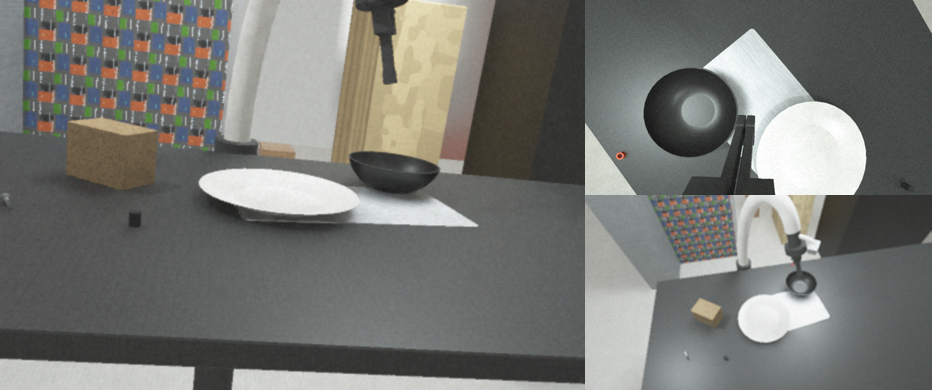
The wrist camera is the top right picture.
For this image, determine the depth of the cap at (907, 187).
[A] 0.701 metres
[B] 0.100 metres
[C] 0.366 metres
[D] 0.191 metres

C

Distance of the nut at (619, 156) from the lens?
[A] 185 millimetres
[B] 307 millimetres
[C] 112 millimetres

B

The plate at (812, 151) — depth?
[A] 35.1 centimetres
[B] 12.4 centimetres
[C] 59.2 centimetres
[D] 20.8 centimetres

A

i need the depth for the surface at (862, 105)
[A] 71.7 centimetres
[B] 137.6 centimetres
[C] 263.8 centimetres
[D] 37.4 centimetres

D

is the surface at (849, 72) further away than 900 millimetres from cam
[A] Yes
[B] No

B

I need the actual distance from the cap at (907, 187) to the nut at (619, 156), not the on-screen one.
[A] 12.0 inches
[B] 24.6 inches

B

